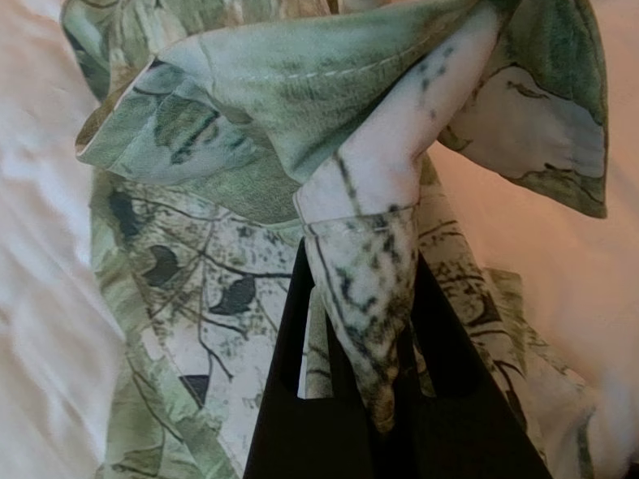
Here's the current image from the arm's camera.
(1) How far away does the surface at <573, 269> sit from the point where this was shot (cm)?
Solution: 37.1
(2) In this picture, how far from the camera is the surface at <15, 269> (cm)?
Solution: 29.1
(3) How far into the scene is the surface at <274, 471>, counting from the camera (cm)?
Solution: 7.2
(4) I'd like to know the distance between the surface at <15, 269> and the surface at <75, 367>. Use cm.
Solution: 6.5
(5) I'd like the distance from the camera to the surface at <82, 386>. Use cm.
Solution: 28.2
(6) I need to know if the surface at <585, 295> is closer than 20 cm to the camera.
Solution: No
